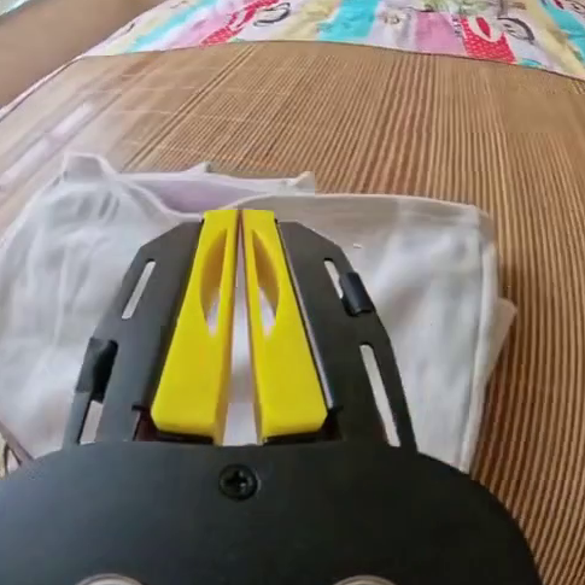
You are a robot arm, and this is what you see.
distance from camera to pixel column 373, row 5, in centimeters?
64.7 cm
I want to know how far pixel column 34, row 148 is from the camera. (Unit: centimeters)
46.3 cm
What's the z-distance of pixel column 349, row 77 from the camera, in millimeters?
441 mm
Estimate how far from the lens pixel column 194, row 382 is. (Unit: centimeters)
6.8 cm
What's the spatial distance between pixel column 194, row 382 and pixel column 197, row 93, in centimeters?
54.1 cm
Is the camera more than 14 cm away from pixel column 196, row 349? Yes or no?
No
